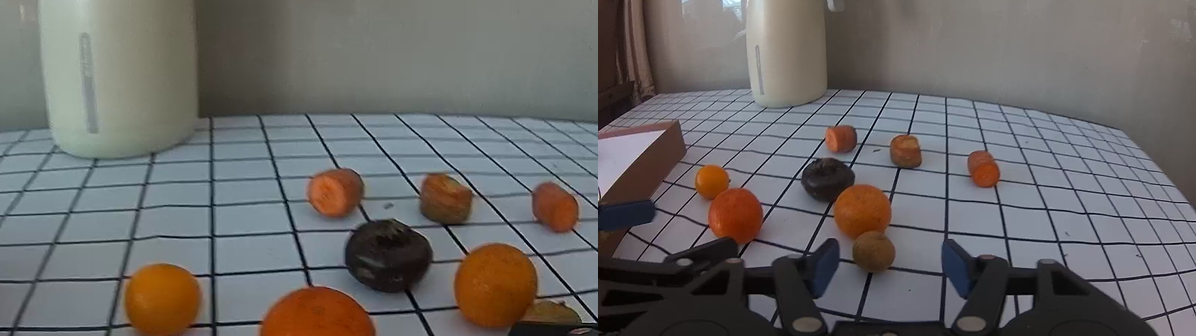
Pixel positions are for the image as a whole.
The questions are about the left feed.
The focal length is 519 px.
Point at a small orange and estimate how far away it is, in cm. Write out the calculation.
Position in the image: (164, 299)
Opposite edges: (123, 301), (202, 301)
Apparent size = 202 - 123 = 79 px
Real size ≈ 3.3 cm
Depth = focal length × real size / apparent size = 519 × 3.3 / 79 = 21.7 cm
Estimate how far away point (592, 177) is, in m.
0.38
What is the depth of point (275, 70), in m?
0.52
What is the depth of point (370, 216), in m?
0.32
